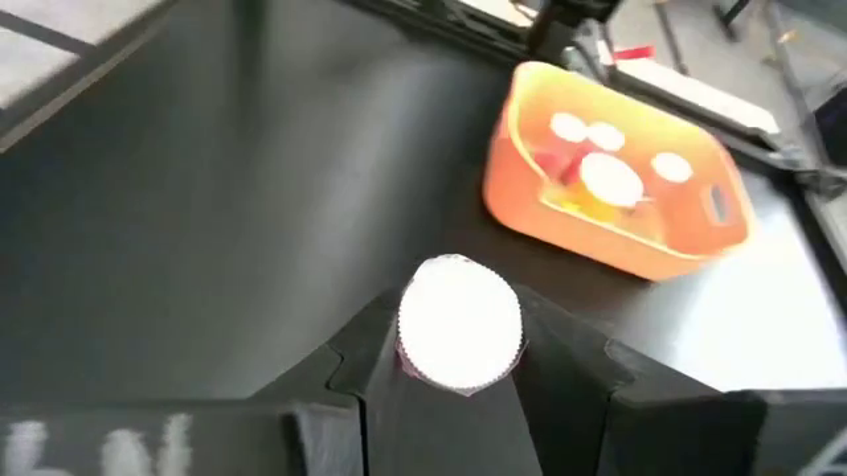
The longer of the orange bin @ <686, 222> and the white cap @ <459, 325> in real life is the orange bin.
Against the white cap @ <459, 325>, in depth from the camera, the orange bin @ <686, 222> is farther.
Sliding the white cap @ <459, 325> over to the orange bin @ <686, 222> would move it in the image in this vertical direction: up.
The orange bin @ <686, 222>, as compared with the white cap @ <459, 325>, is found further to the right in the image.
